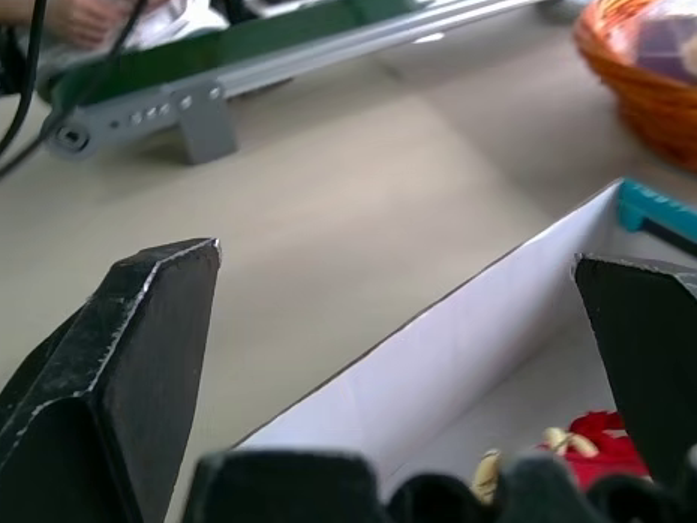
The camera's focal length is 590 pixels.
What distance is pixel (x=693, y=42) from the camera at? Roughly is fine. 34 cm
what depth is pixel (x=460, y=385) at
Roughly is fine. 25 cm
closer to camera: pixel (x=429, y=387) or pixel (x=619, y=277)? pixel (x=619, y=277)
